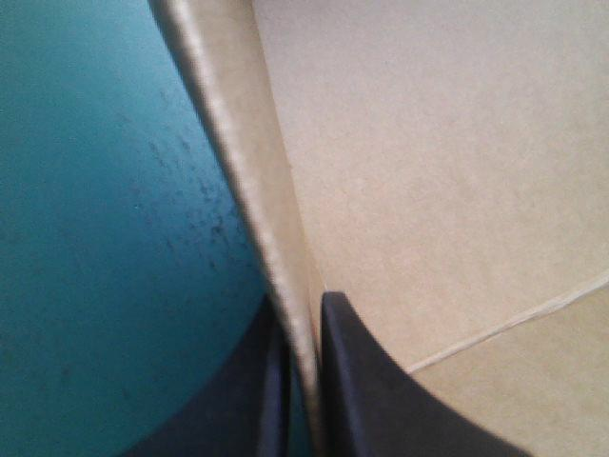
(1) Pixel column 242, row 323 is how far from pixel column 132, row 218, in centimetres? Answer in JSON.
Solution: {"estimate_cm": 8.7}
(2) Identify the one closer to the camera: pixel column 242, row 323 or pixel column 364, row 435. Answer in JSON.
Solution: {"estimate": "pixel column 364, row 435"}
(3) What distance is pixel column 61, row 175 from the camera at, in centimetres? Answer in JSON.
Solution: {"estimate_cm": 26.9}
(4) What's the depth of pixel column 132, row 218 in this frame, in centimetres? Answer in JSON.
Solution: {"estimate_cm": 27.0}
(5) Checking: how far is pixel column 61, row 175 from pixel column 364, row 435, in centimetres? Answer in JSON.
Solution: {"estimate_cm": 25.6}
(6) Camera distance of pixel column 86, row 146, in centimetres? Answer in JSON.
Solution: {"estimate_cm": 27.1}
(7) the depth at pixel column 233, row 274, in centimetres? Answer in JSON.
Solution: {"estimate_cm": 27.1}
